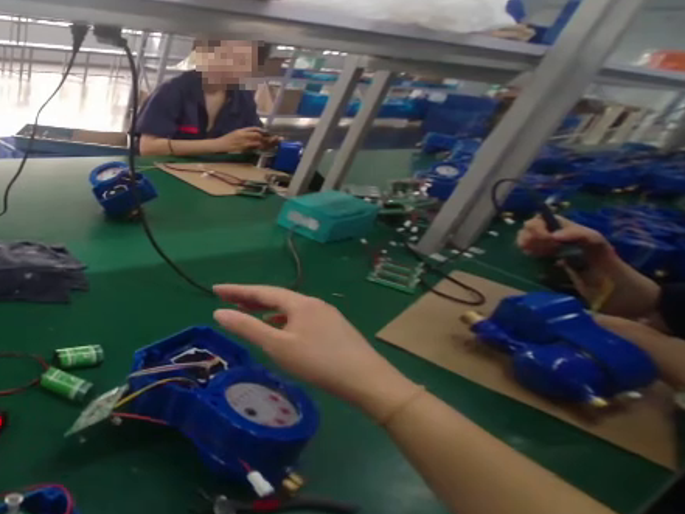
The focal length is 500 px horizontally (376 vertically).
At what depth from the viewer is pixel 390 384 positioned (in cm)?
36.2

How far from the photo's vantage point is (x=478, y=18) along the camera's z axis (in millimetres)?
634

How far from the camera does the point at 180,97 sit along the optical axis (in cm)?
142.2

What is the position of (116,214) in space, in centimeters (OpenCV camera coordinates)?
(-38.7, -9.8, 87.0)

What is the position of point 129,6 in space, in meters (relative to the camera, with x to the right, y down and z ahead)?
(-0.169, -0.300, 0.398)

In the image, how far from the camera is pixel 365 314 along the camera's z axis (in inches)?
31.73

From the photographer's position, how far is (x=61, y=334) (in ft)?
1.672

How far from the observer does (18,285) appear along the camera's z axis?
21.28 inches

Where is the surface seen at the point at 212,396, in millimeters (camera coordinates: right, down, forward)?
(-92, 141, 391)

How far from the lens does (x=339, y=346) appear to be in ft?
1.216

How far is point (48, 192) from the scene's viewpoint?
811mm

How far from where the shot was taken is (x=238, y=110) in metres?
1.669
